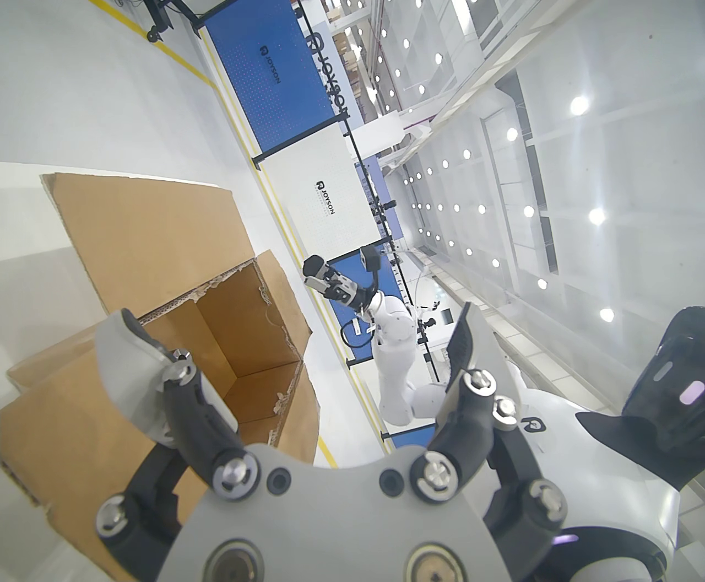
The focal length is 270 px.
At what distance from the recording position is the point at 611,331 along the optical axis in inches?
167.95

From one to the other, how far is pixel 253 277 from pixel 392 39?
8235mm

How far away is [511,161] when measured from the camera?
5.089 m

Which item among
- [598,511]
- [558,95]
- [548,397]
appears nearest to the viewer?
[598,511]

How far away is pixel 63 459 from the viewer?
0.119 metres

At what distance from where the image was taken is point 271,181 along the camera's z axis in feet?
9.952

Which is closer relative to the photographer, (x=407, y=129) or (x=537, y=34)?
(x=537, y=34)

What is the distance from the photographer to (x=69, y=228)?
0.171m

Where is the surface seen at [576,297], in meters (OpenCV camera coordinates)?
(4.488, 0.043, 4.731)

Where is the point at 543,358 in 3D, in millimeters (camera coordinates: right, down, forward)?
(4244, 1292, 5248)

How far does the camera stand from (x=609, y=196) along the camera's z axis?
3.679m

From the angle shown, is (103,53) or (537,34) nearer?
(103,53)

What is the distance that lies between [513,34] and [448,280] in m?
5.078

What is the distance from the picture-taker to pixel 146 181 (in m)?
0.248

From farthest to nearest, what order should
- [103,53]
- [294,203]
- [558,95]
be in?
[558,95] > [294,203] > [103,53]

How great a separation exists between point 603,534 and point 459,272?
779.5 centimetres

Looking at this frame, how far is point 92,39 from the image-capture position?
1.220m

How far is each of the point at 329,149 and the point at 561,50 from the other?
4025 millimetres

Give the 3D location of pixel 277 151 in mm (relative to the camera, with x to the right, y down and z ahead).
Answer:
(-669, -1614, 2929)

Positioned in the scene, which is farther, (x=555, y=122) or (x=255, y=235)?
(x=555, y=122)

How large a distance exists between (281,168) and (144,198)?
308.6 cm

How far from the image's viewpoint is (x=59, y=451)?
0.120 m

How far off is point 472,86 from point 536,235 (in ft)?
10.082
